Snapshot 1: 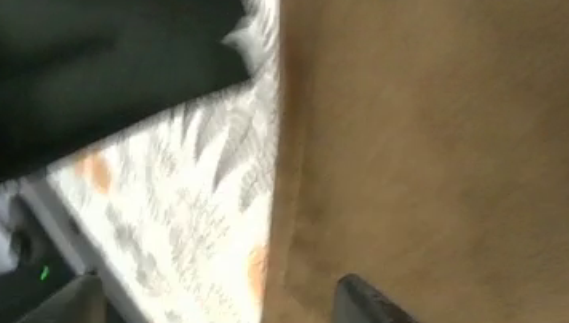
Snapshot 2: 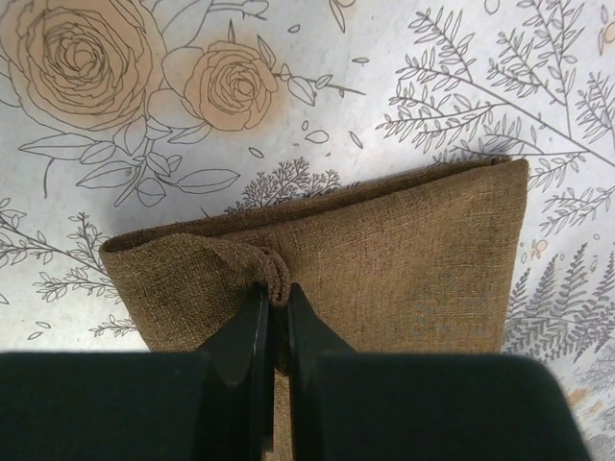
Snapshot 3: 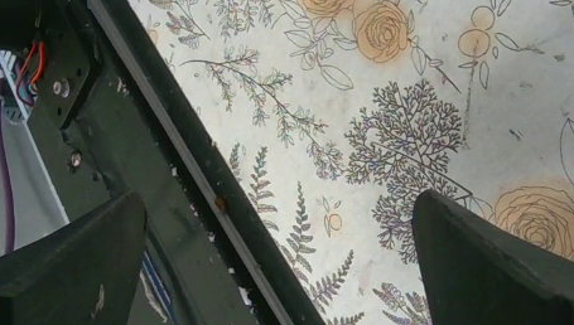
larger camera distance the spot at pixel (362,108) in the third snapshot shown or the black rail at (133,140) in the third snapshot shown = the black rail at (133,140) in the third snapshot shown
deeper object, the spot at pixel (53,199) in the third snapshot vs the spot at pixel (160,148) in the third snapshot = the spot at pixel (53,199) in the third snapshot
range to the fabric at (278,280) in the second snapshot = 14.0cm
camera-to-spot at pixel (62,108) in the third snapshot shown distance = 40.7cm
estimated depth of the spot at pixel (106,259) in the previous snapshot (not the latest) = 12.6cm
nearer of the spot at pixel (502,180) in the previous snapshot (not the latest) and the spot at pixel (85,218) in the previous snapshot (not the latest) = the spot at pixel (85,218) in the previous snapshot (not the latest)
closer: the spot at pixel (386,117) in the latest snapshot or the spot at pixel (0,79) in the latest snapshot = the spot at pixel (386,117) in the latest snapshot
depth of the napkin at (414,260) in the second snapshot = 18.0cm
